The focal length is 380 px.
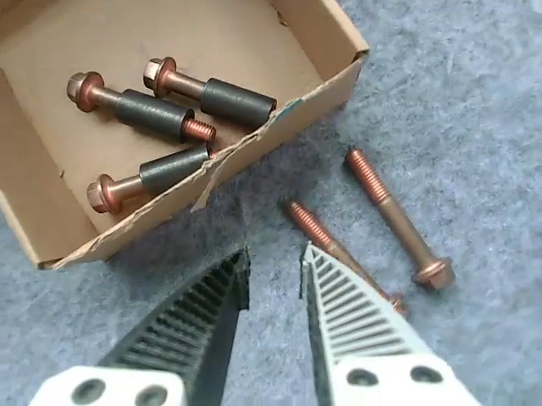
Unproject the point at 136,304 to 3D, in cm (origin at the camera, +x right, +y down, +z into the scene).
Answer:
(-6.8, 5.2, 19.5)

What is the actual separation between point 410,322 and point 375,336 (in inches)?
4.22

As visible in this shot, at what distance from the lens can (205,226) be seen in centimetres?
19.8

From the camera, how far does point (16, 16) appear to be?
0.716 ft

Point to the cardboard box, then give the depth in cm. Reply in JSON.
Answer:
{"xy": [334, 38], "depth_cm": 16.4}

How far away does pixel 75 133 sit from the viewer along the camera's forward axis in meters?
0.207

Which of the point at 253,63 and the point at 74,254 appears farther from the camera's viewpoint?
the point at 253,63

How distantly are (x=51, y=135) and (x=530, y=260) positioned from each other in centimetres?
25.3

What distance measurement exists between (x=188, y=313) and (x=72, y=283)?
13.0 centimetres

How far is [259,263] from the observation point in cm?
19.4

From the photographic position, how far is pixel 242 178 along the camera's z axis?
0.654ft

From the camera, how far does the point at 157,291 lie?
195 millimetres

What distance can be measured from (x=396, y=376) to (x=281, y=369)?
4.75 inches

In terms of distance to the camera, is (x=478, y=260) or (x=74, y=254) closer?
(x=74, y=254)

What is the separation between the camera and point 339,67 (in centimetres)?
17.4

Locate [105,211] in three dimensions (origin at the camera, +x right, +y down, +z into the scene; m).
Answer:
(-0.083, 0.005, 0.192)

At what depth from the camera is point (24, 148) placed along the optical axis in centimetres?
18.3
